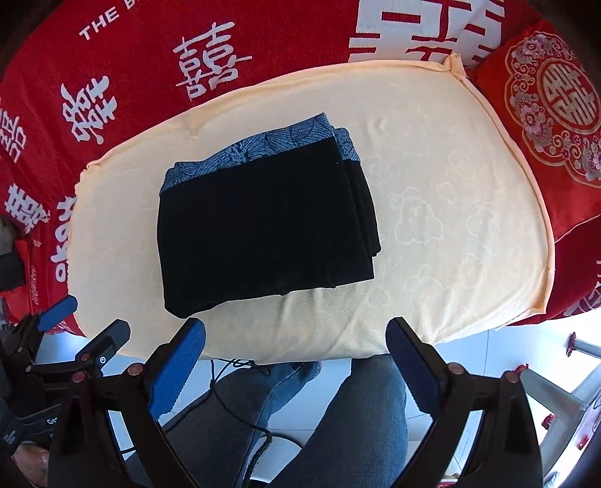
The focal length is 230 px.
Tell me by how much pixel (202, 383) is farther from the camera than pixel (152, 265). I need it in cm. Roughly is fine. About 51 cm.
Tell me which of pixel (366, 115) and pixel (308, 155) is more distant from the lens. I think pixel (366, 115).
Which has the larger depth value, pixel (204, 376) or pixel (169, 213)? Pixel (204, 376) sits farther back.
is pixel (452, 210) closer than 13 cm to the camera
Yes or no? no
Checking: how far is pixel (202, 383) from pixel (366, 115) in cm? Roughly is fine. Looks like 107 cm.
